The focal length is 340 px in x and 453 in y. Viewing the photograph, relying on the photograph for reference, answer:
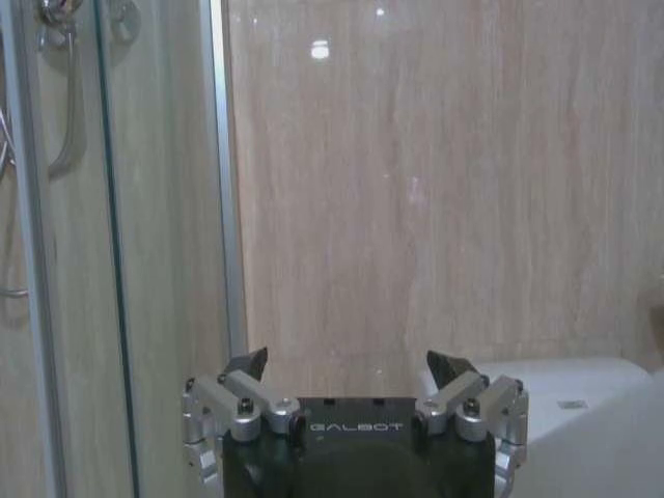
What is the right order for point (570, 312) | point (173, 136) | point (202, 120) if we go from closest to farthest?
1. point (173, 136)
2. point (202, 120)
3. point (570, 312)

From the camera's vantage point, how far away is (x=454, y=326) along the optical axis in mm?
773

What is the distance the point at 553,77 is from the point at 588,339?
45.9cm

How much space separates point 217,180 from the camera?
2.351ft

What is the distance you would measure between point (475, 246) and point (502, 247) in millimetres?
62

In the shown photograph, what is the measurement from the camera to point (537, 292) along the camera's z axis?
76.6 cm

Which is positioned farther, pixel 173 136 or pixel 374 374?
pixel 374 374

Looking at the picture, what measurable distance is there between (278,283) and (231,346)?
14.5cm

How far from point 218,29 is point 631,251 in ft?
3.254

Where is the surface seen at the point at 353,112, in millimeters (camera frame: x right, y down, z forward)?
(39, -236, 747)

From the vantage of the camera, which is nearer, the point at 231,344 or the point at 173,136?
the point at 173,136

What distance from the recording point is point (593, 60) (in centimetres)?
73.3

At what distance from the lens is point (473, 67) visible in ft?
2.417

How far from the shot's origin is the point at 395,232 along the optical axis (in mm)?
757

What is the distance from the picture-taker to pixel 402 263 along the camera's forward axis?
76.2 centimetres

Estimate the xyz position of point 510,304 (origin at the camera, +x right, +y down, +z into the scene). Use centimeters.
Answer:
(40.5, 8.8, 76.9)

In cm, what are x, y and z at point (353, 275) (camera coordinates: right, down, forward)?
(4.0, 3.7, 76.6)

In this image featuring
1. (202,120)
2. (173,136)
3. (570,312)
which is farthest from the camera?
(570,312)

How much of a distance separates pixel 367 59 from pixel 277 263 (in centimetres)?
39.8

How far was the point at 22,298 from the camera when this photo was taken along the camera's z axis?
0.756 meters

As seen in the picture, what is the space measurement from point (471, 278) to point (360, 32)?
19.12 inches

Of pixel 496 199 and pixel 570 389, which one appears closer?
pixel 570 389

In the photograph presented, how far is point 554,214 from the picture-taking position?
75.2 cm
